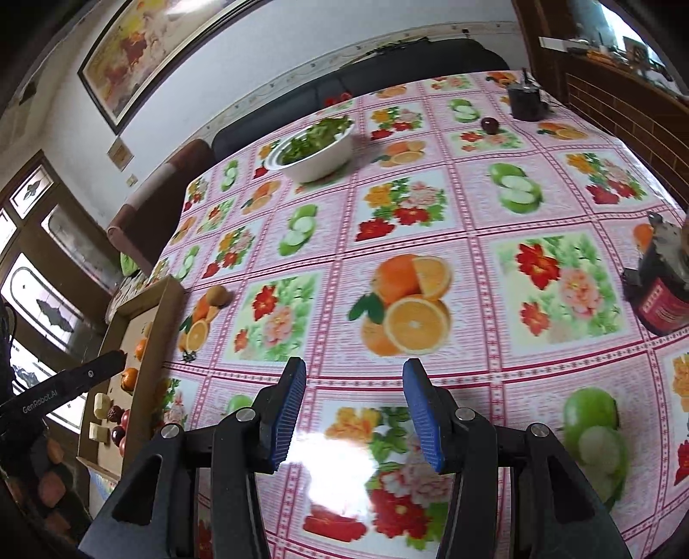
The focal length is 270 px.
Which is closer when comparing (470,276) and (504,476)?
(504,476)

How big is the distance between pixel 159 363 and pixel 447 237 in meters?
0.350

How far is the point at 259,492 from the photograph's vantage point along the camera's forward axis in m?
0.140

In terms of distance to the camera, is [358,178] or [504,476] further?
[358,178]

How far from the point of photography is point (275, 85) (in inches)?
48.42

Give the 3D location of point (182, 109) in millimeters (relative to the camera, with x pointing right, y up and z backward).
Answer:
(-1237, 1371, -1278)

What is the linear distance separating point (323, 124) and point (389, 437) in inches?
14.93

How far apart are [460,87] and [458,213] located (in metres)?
0.366

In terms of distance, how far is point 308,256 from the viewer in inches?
10.52

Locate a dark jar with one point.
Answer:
(661,297)

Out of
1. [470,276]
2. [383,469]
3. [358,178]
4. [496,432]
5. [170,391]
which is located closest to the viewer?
[496,432]

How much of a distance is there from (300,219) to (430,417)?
0.955 feet

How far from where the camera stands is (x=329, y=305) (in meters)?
0.219

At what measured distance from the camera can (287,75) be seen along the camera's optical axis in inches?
46.44

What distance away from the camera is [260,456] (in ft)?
0.206

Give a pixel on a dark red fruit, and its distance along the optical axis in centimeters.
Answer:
(489,125), 27.0 centimeters

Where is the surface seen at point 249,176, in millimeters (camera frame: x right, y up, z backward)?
(-211, 246, -477)

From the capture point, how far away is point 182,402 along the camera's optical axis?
219 millimetres

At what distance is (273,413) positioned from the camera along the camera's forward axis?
0.078m
